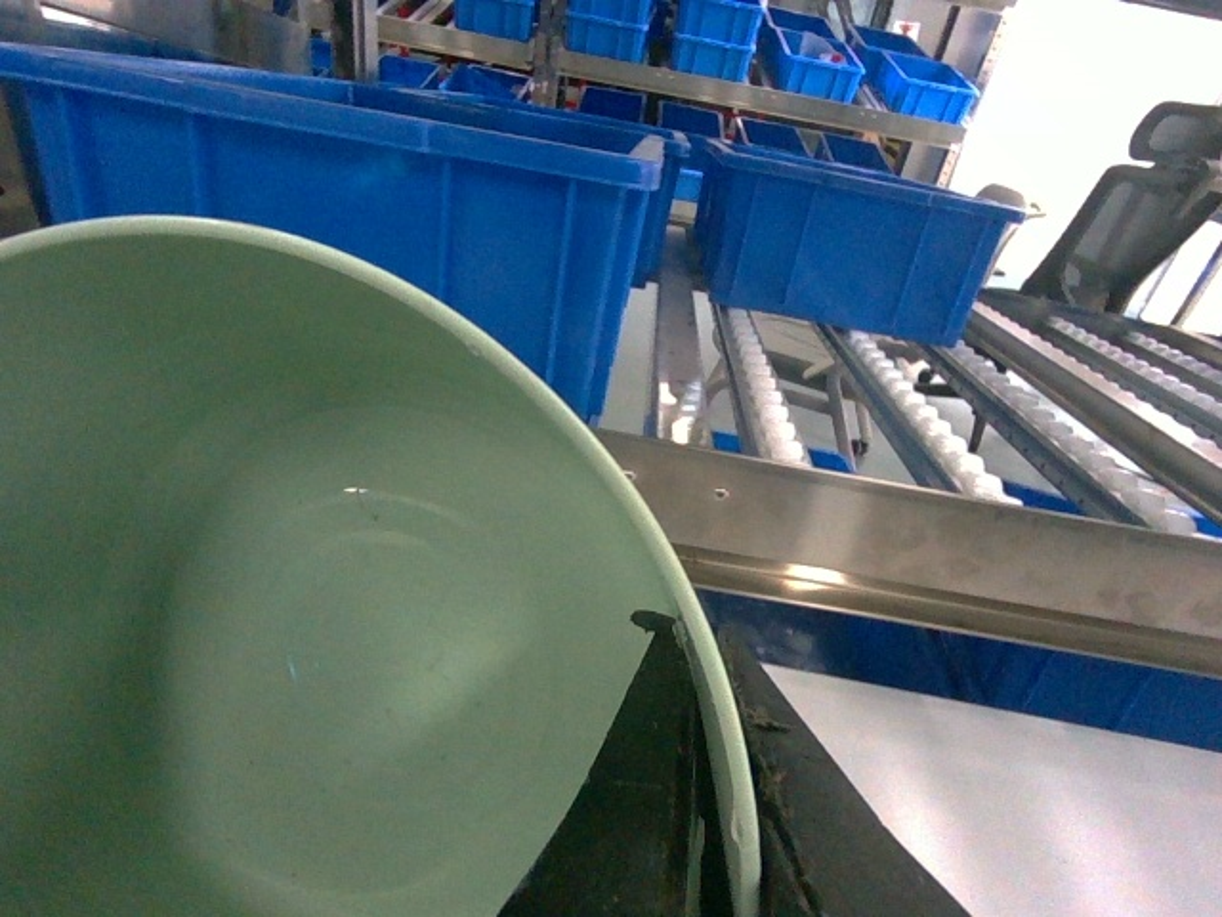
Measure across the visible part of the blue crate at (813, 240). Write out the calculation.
Actual span ≈ 35.4 cm
Edge pixels: (698, 217), (986, 275)
Apparent span = √((986 − 698)² + (275 − 217)²) = 294 px
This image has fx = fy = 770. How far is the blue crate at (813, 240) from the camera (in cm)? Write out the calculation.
Depth = focal length × actual span ÷ apparent span = 770 × 35.4 ÷ 294 = 92.7 cm
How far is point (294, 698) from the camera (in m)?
0.120
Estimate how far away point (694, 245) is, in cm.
105.0
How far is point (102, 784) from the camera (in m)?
0.114
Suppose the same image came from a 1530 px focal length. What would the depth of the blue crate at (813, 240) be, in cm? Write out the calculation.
Depth = focal length × actual span ÷ apparent span = 1530 × 35.4 ÷ 294 = 184.2 cm
